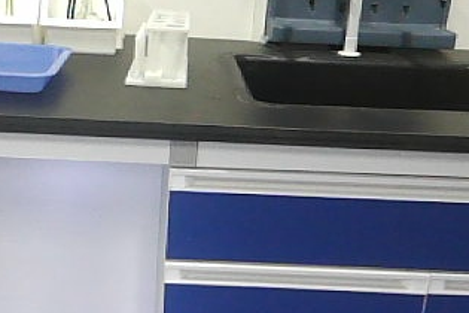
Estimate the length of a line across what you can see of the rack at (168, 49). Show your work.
True span: about 9.4 cm
Edge pixels: (134, 48), (188, 50)
Span in pixels = sqrt((188 - 134)^2 + (50 - 48)^2) = 54 px
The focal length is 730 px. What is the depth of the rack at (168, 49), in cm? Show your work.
Distance = focal length * true span / span in pixels = 730 * 9.4 / 54 = 127.1 cm
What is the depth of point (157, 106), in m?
1.074
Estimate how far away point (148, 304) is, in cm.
152.1
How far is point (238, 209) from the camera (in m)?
1.057
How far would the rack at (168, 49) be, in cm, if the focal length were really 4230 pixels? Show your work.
Distance = focal length * true span / span in pixels = 4230 * 9.4 / 54 = 736.3 cm
